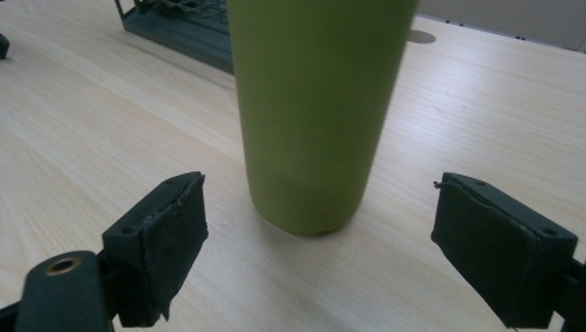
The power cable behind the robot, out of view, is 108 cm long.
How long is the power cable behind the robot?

108 cm

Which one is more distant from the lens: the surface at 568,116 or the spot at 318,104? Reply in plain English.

The surface at 568,116 sits farther back.

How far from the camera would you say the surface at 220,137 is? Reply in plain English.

Roughly 23.8 cm from the viewpoint.

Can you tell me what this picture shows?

A green, roughly cylindrical object stands on a pale wood-grain table between two dark gripper jaws, with a dark openwork item behind it.

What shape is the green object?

It is roughly cylindrical, narrowing a little towards its rounded base.

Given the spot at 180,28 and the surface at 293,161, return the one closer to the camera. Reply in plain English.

That's the surface at 293,161.

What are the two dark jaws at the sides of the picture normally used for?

They are normally used for gripping and holding objects.

